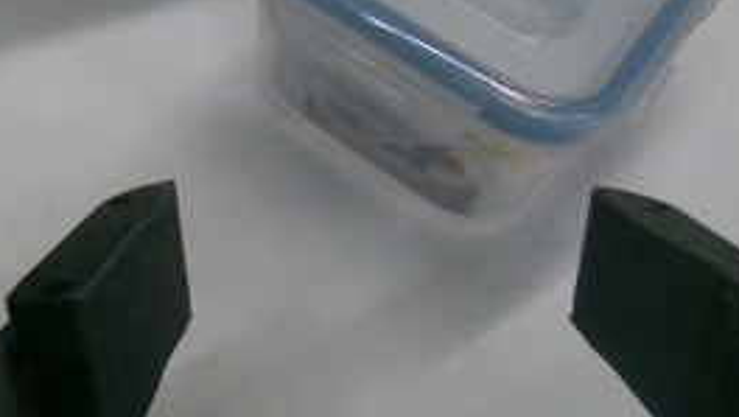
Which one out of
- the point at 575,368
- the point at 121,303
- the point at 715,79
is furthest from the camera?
the point at 715,79

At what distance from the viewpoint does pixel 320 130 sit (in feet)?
0.548

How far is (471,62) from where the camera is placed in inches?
4.73

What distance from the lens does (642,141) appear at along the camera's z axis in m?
0.187

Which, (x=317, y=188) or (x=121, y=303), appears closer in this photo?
(x=121, y=303)

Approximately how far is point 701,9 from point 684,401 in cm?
10.7

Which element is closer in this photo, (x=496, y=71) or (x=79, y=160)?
(x=496, y=71)

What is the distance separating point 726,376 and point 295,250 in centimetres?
9.4

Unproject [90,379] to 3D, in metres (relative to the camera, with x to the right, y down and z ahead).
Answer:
(-0.034, 0.021, 0.071)

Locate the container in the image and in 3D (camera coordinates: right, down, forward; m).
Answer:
(499, 37), at (0.026, -0.034, 0.125)

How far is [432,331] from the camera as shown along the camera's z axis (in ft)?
0.459

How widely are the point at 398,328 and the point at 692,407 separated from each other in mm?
68

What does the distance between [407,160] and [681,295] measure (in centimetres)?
8.0

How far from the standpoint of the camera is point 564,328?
0.483 feet

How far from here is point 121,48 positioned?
0.170m

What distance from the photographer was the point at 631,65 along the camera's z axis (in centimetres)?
12.7

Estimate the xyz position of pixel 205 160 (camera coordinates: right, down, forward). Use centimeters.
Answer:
(-4.2, -1.2, 15.5)

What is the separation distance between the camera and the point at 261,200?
0.152 metres
